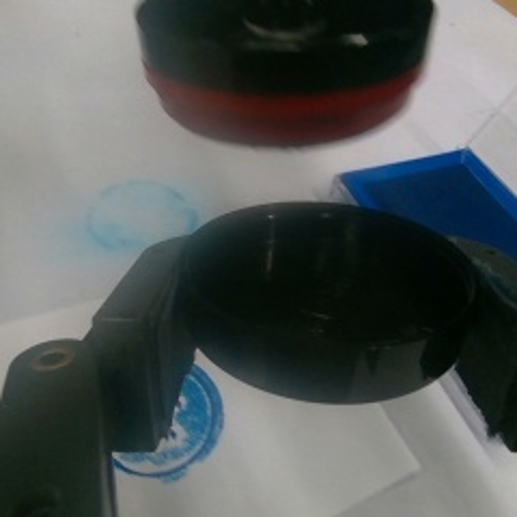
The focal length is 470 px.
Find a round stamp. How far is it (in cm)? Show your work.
Position in the image: (188, 446)
Edges: (144, 475), (217, 392)
Apparent size = sqrt((217 - 144)^2 + (475 - 392)^2) = 111 px
Physical size: about 3.5 cm
Distance from the camera = focal length * physical size / apparent size = 470 * 3.5 / 111 = 14.8 cm
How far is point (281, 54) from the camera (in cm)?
6.9
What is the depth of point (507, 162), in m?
0.286
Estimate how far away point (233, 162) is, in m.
0.246
